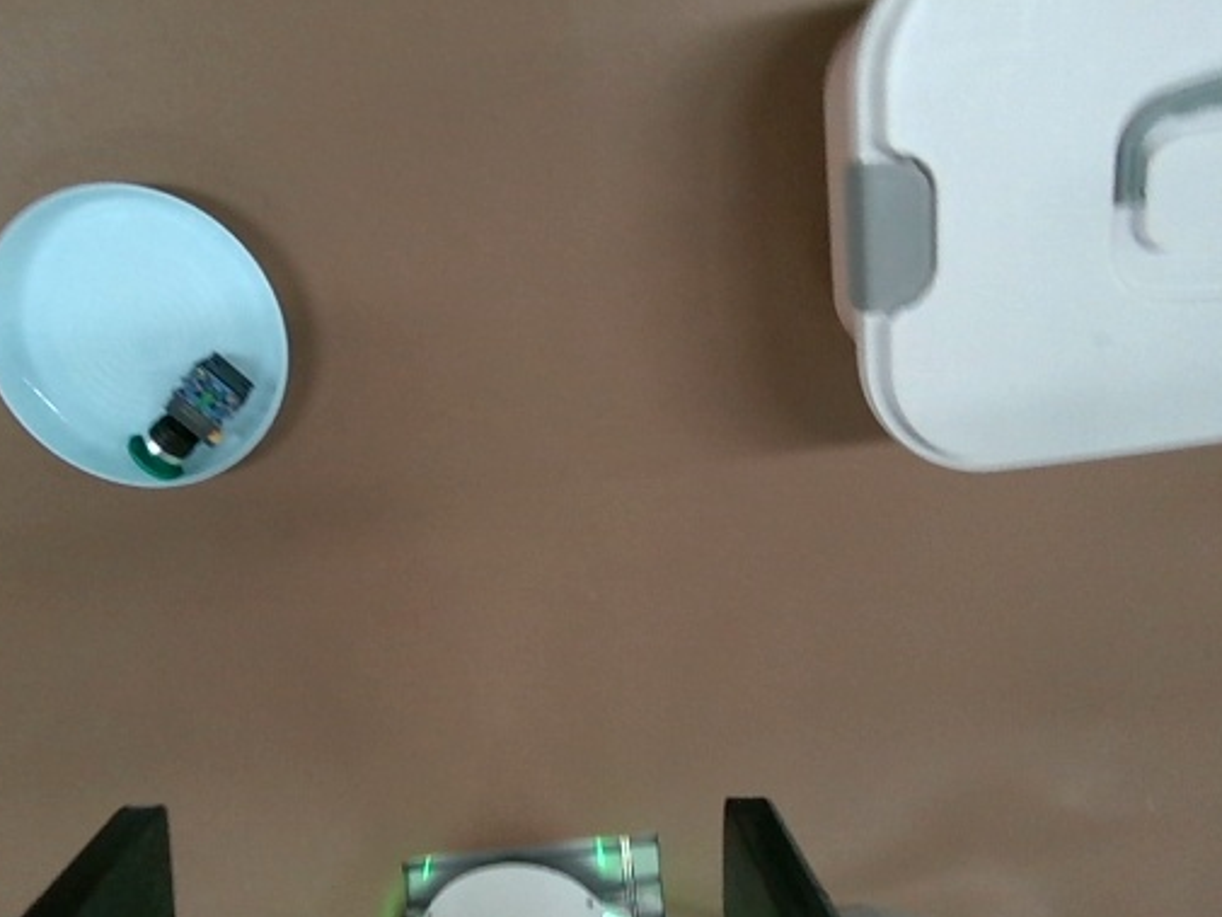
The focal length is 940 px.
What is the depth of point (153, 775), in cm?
69.6
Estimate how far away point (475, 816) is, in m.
0.710
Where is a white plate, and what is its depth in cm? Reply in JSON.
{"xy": [110, 286], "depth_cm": 56.1}
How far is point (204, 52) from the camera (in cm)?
51.8
